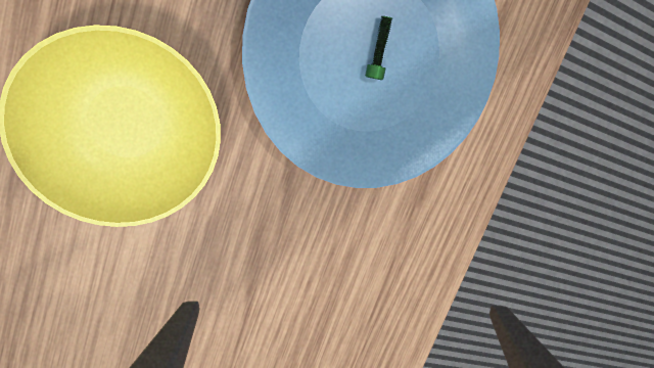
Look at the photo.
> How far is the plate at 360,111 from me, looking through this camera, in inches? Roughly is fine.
15
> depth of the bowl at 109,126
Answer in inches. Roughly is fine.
13
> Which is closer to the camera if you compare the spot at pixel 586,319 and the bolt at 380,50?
bolt at 380,50
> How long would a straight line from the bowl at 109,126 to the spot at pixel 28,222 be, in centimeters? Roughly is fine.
10
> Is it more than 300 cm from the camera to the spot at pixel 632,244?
No
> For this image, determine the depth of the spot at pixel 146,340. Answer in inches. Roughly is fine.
15
